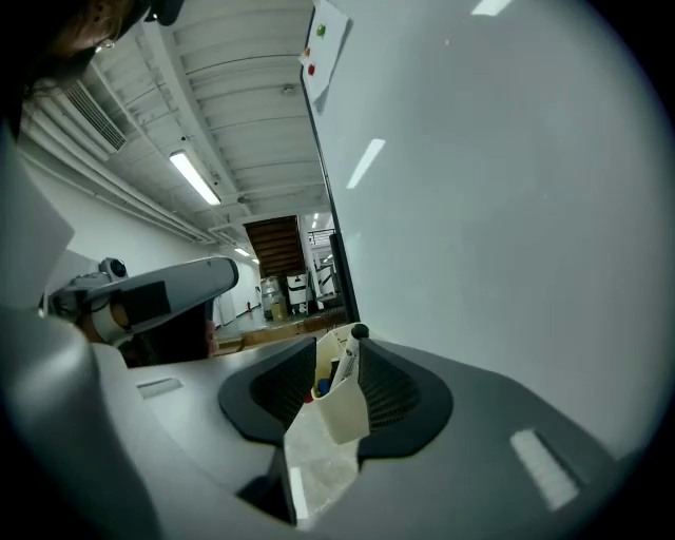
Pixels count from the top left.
distance camera to the surface at (304,168): 2167 mm
nearer the camera, the surface at (223,306) or the surface at (385,271): the surface at (385,271)
lens-to-surface at (440,207) distance: 88 mm
larger camera distance the surface at (344,238) or the surface at (463,273): the surface at (344,238)
the surface at (268,300) observed depth: 3457 mm
direct distance the surface at (440,207)–the surface at (268,300): 3851 mm
estimated 3D distance, the surface at (463,273) to the surface at (385,271): 92 mm
dist the surface at (344,238) to the surface at (223,306): 4416 mm
